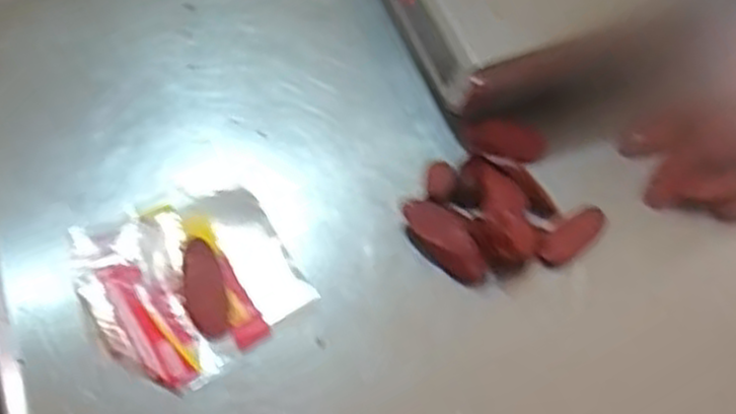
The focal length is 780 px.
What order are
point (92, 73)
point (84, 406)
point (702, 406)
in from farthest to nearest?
point (92, 73) → point (702, 406) → point (84, 406)

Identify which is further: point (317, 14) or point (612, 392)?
point (317, 14)

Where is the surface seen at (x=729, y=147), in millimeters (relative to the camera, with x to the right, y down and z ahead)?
(373, -61, 806)

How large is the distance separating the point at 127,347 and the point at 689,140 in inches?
23.45

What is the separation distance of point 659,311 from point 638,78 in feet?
0.799

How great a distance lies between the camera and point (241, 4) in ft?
2.990

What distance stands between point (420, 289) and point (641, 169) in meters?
0.273

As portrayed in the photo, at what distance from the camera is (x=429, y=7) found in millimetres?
847

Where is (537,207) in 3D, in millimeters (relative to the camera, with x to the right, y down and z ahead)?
(172, 1, 790)

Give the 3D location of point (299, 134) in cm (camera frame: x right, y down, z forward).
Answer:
(-7.3, -7.7, 83.0)

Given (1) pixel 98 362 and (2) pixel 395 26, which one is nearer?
(1) pixel 98 362

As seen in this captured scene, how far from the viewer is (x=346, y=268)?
75.3 cm

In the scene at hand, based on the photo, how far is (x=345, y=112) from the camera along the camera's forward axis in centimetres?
84.4

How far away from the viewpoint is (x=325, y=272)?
2.460 feet

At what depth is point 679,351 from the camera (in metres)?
0.785

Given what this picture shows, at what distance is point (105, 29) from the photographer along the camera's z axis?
0.886 meters

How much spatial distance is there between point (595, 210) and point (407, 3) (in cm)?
30.7

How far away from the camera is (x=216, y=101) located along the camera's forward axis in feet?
2.761

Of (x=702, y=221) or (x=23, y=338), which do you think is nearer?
(x=23, y=338)

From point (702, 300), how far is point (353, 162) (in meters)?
0.381

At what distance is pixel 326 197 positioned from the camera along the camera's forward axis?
797 mm

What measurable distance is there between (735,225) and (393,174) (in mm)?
351

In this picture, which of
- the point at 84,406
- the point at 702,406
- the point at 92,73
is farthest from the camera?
the point at 92,73
